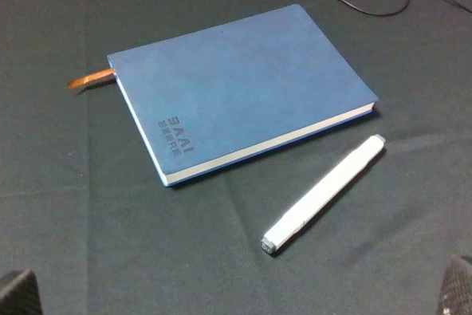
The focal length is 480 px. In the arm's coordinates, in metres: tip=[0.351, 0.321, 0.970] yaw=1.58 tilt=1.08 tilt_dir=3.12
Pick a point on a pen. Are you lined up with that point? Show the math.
Pen: at (322, 194)
Spot straight below the gripper: below the image
Error right in the image ≈ 0.093 m
Error up in the image ≈ 0.182 m
Image right, in the arm's axes = (cos(yaw), sin(yaw)) = (cos(1.58), sin(1.58)) = (-0.009, 1.000)
Image up, in the arm's axes = (-sin(yaw), cos(yaw)) = (-1.000, -0.009)
Move = error right × image right + error up × image up = 0.093 × (-0.009, 1.000) + 0.182 × (-1.000, -0.009) = (-0.183, 0.091) m
Target = tip + move = (0.351, 0.321) + (-0.183, 0.091) = (0.168, 0.412) m
Distance to move = √((-0.183)² + 0.091²) = 0.204 m
Lined up (within 0.02 m)? 0.204 ≥ 0.02, so no
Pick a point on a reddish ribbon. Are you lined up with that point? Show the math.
Reddish ribbon: at (90, 80)
Spot straight below the gripper: below the image
Error right in the image ≈ -0.111 m
Error up in the image ≈ 0.302 m
Image right, in the arm's axes = (cos(yaw), sin(yaw)) = (cos(1.58), sin(1.58)) = (-0.009, 1.000)
Image up, in the arm's axes = (-sin(yaw), cos(yaw)) = (-1.000, -0.009)
Move = error right × image right + error up × image up = -0.111 × (-0.009, 1.000) + 0.302 × (-1.000, -0.009) = (-0.301, -0.114) m
Target = tip + move = (0.351, 0.321) + (-0.301, -0.114) = (0.050, 0.207) m
Distance to move = √((-0.301)² + (-0.114)²) = 0.322 m
Lined up (within 0.02 m)? 0.322 ≥ 0.02, so no
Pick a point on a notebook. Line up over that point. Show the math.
Notebook: at (241, 91)
Spot straight below the gripper: below the image
Error right in the image ≈ 0.028 m
Error up in the image ≈ 0.282 m
Image right, in the arm's axes = (cos(yaw), sin(yaw)) = (cos(1.58), sin(1.58)) = (-0.009, 1.000)
Image up, in the arm's axes = (-sin(yaw), cos(yaw)) = (-1.000, -0.009)
Move = error right × image right + error up × image up = 0.028 × (-0.009, 1.000) + 0.282 × (-1.000, -0.009) = (-0.282, 0.025) m
Target = tip + move = (0.351, 0.321) + (-0.282, 0.025) = (0.069, 0.346) m
Distance to move = √((-0.282)² + 0.025²) = 0.283 m
Already lined up (within 0.02 m)? 0.283 ≥ 0.02, so no
